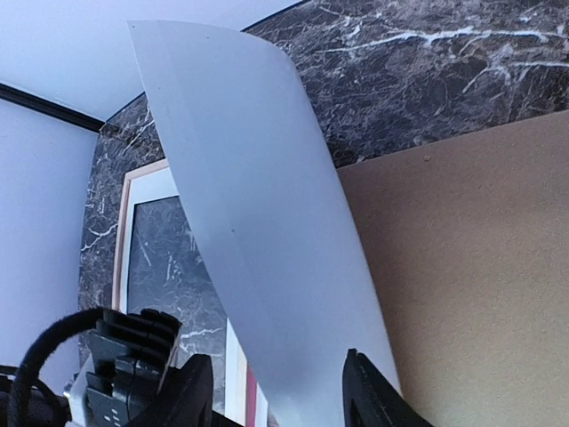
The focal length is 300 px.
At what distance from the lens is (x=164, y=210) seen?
0.47m

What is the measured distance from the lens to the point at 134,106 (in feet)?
2.07

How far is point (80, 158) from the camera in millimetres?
744

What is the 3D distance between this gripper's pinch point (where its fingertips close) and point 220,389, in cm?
31.0

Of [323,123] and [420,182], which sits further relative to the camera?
[323,123]

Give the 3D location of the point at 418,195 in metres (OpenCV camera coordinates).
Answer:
(0.127, -0.017, 0.252)

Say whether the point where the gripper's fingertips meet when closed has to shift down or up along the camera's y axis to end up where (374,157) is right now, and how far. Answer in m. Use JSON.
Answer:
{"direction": "up", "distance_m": 0.109}

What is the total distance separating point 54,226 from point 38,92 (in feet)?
1.20

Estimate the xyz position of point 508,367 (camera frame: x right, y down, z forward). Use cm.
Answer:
(19.0, 12.5, 17.6)

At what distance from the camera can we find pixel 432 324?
22.4cm

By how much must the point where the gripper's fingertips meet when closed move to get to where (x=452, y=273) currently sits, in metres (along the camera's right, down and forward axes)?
(0.148, -0.002, 0.130)

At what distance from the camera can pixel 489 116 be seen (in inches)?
8.85

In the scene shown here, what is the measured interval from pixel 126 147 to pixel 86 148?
0.921 feet

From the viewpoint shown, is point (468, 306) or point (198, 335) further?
point (198, 335)

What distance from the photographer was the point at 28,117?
61.1cm

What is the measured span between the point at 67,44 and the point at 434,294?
2.424 ft

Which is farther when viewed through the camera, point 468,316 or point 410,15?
point 410,15

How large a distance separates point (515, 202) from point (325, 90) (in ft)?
0.78

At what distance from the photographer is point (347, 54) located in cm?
32.6

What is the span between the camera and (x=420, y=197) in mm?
252

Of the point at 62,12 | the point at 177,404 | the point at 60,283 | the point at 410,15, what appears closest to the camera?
the point at 177,404

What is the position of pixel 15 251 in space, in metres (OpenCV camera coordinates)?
(-0.649, 0.092, 0.561)

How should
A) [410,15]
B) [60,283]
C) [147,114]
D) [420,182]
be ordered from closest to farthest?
[420,182] → [410,15] → [147,114] → [60,283]

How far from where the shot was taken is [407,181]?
26.0 cm

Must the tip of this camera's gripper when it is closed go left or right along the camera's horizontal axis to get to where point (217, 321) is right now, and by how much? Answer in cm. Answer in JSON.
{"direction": "left", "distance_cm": 7.5}

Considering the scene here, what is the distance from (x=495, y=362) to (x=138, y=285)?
514 mm

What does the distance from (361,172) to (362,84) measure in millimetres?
105
